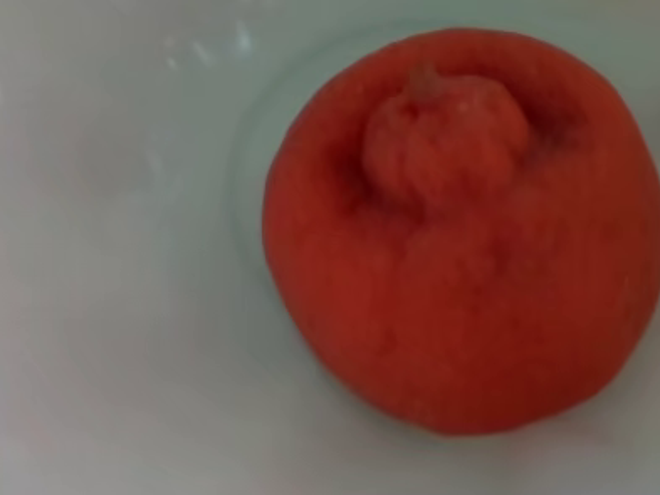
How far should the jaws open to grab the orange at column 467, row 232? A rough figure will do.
0.08m
